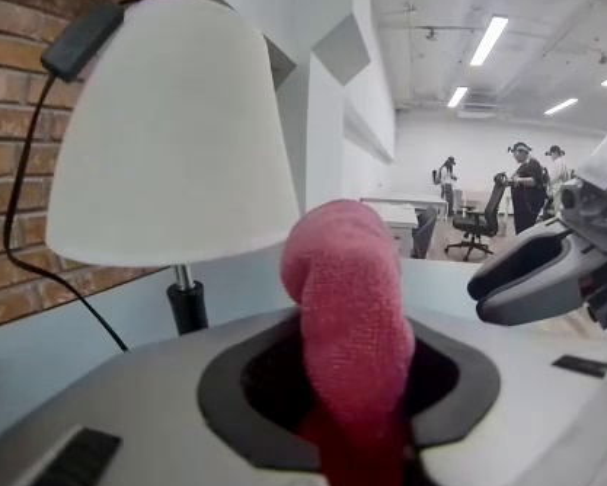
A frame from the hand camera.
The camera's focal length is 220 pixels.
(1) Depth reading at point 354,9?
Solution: Approximately 49.2cm.
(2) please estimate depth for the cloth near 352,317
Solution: The camera is 7.4cm from the cloth near 352,317.
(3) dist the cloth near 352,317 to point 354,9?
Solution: My estimate is 95.9cm.
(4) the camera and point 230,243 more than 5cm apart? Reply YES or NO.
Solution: YES
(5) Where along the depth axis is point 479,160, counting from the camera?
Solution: Estimated at 344.3cm.
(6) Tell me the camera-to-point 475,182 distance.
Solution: Around 357.8cm.
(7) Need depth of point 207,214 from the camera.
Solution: Its depth is about 10.5cm.
